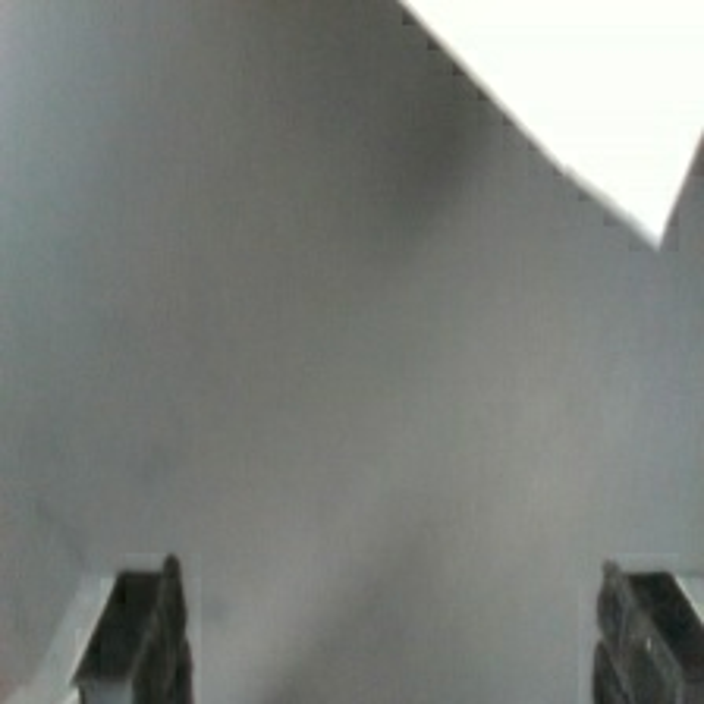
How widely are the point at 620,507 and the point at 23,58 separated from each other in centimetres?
17.8

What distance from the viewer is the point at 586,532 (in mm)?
150

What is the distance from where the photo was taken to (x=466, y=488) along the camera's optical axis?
14.7 cm

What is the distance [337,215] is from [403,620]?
0.247 feet

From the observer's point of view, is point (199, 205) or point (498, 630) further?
point (498, 630)

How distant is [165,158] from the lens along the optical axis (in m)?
0.13

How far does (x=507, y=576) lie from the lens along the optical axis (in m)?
0.15

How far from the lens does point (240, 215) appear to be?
133 millimetres

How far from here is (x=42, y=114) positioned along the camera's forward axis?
0.13 m

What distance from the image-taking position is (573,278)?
13.5 cm

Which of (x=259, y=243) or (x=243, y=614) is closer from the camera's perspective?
(x=259, y=243)

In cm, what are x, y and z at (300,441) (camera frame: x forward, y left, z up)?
(14.5, 1.7, -1.6)

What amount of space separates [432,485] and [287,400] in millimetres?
45

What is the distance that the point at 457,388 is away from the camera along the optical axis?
141 millimetres

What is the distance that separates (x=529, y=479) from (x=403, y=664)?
52mm

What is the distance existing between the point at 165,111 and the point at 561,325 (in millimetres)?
110

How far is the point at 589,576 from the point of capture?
15.3 cm

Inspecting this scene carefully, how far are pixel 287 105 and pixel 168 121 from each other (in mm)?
31

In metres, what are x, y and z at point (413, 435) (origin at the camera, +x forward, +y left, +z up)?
(0.144, -0.016, -0.015)

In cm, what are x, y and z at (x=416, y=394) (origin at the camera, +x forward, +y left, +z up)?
(14.1, -1.7, -0.8)

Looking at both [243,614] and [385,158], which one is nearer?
[385,158]
